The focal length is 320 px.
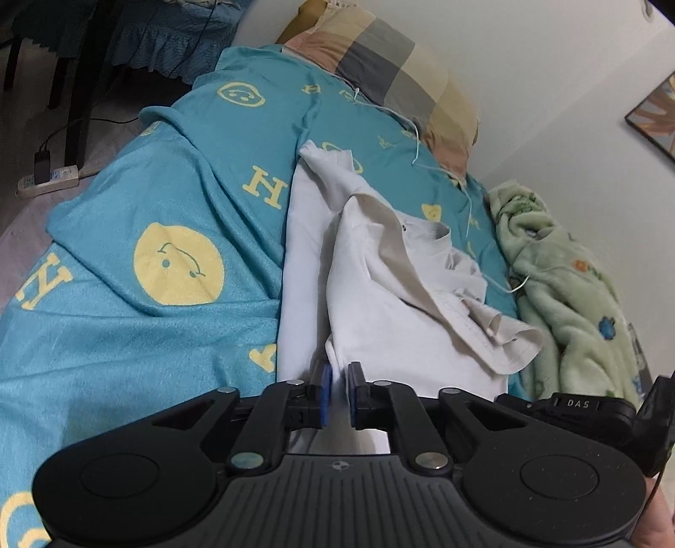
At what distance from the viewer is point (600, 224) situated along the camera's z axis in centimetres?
81.3

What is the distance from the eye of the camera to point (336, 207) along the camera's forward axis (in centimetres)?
30.5

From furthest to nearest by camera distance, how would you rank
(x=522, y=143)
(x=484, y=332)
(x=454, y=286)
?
(x=522, y=143)
(x=454, y=286)
(x=484, y=332)

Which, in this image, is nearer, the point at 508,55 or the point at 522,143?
the point at 508,55

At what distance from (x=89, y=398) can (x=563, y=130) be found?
1.661 m

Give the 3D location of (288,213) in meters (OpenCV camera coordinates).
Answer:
(-0.047, -0.074, 0.278)

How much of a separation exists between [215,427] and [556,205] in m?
1.341

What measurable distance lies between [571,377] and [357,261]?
1.439 ft

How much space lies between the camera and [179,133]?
0.898 feet

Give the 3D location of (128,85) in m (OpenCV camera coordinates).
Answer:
(-0.752, -0.741, 0.735)

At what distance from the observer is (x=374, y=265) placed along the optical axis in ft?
0.785

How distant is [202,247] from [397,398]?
7.19 inches

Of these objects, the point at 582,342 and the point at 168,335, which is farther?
the point at 582,342

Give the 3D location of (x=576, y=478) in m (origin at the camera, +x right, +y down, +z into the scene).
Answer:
(0.049, 0.038, 0.043)

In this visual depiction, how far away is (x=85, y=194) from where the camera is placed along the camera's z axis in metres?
0.188

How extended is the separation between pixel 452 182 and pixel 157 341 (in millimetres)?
911

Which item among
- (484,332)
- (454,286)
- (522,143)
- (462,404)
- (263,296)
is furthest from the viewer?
(522,143)

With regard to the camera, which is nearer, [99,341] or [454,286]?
[99,341]

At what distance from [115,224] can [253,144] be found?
198 millimetres

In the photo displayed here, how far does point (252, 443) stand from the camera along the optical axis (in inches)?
2.62

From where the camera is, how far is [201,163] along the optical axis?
25.1 cm

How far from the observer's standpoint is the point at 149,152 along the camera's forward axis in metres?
0.238

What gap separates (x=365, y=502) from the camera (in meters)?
0.049
